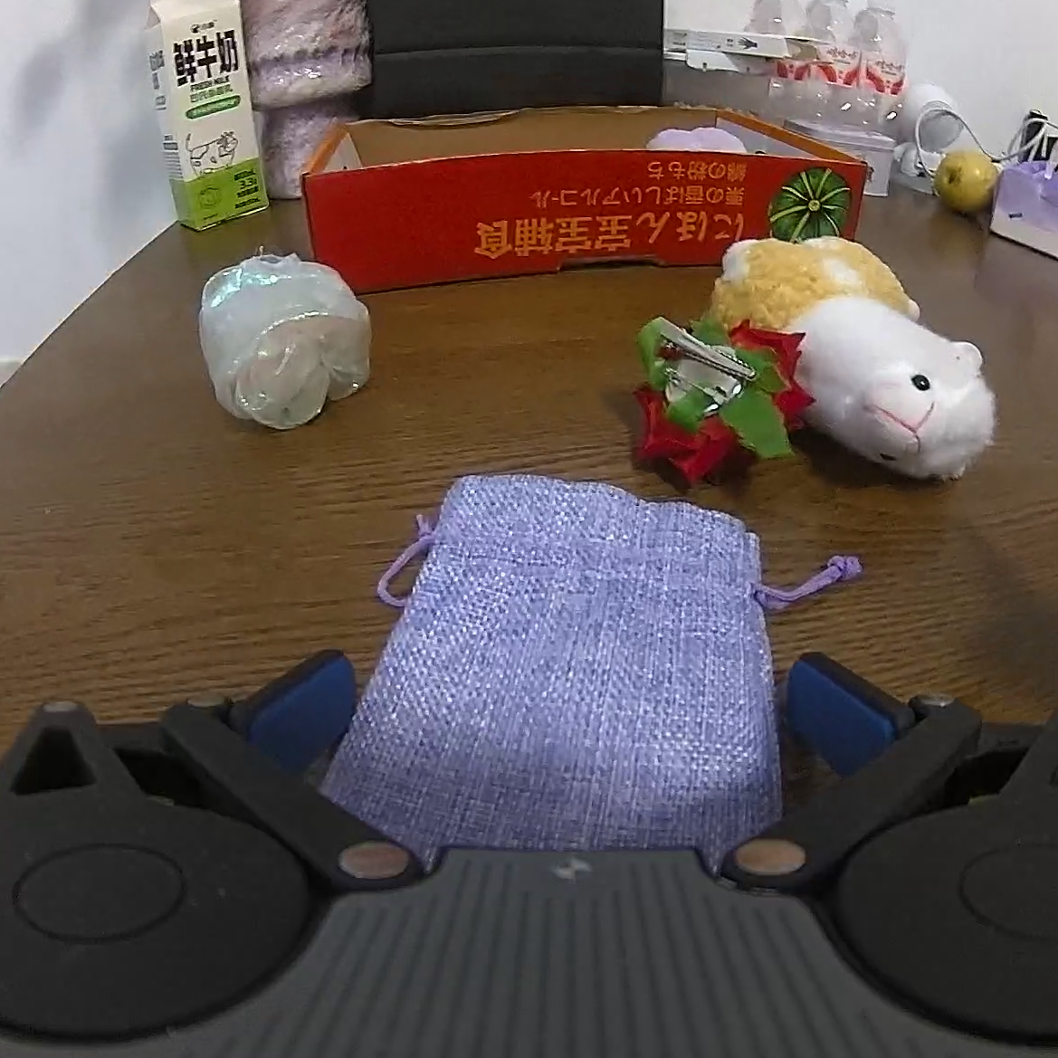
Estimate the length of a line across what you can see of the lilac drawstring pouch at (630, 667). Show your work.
True size ≈ 9.4 cm
Endpoints: (376, 667), (773, 668)
Size in the image = √((773 − 376)² + (668 − 667)²) = 397 px
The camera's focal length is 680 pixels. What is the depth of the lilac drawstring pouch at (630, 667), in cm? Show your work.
Depth = focal length × true size ÷ size in the image = 680 × 9.4 ÷ 397 = 16.1 cm
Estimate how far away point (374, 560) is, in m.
0.19
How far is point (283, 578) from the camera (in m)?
0.18
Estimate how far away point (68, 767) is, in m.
0.07
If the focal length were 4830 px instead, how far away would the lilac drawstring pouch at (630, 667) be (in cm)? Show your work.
Depth = focal length × true size ÷ size in the image = 4830 × 9.4 ÷ 397 = 114.4 cm
